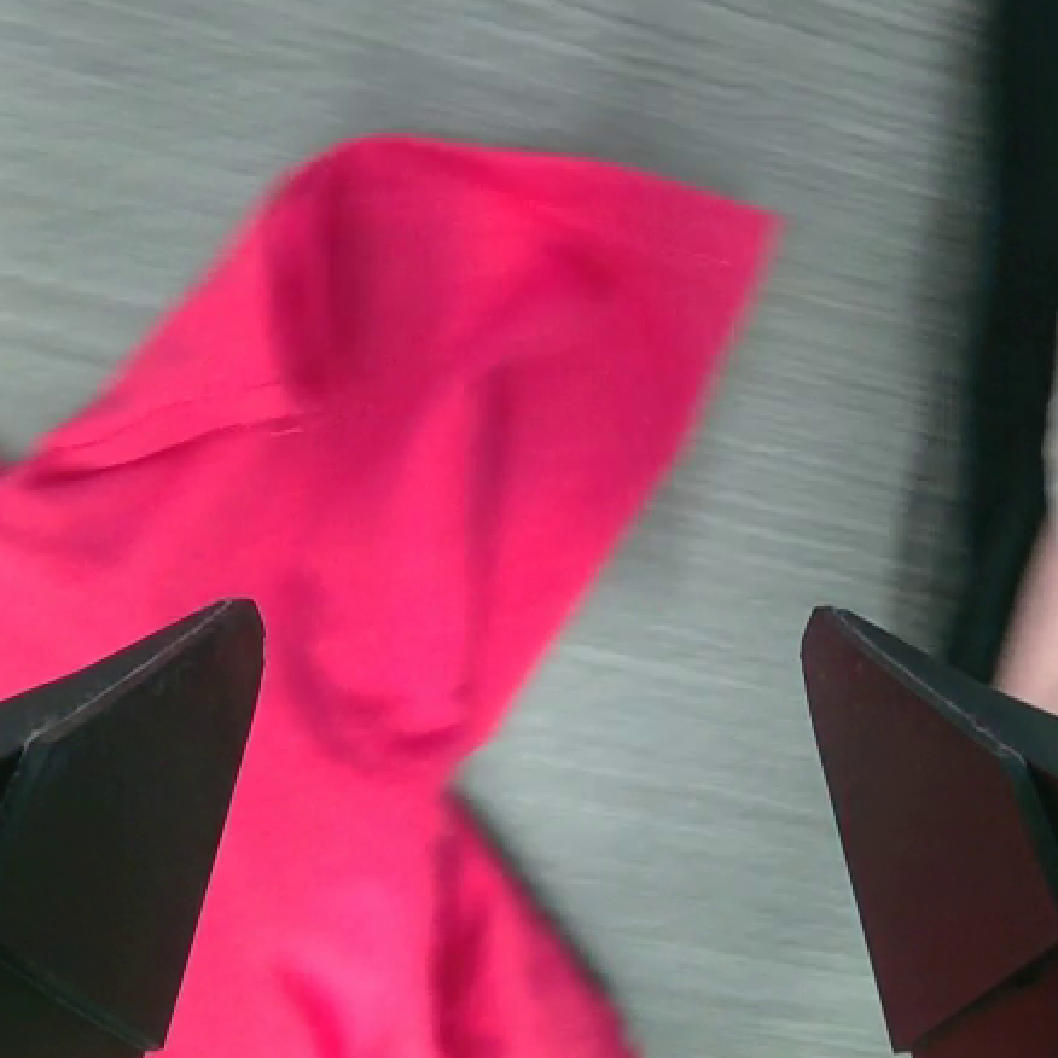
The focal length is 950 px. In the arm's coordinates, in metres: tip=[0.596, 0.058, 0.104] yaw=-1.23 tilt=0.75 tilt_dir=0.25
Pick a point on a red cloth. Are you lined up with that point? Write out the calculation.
Red cloth: pixel (392, 431)
Going straight down, the gripper lands at: (508, 543)
Error right in the image ≈ -0.027 m
Error up in the image ≈ 0.026 m
Image right, in the arm's axes = (cos(yaw), sin(yaw)) = (cos(-1.23), sin(-1.23)) = (0.334, -0.942)
Image up, in the arm's axes = (-sin(yaw), cos(yaw)) = (0.942, 0.334)
Move = error right * image right + error up * image up = -0.027 * (0.334, -0.942) + 0.026 * (0.942, 0.334) = (0.015, 0.034) m
New position = tip + move = (0.596, 0.058) + (0.015, 0.034) = (0.611, 0.092) m
Length of the move = sqrt(0.015^2 + 0.034^2) = 0.037 m
Lined up (within 0.02 m)? 0.037 >= 0.02, so no
